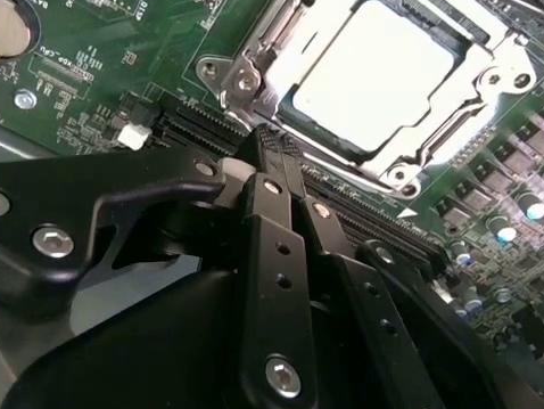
In camera coordinates, the cpu at (370, 74) has a depth of 6 in.
Relative to the camera, pixel (437, 243) sits at a depth of 8 in.
The camera's distance to pixel (305, 168) comes out to 7 in.
Along the viewing axis, pixel (376, 131) lies beyond pixel (154, 349) by 4 in.
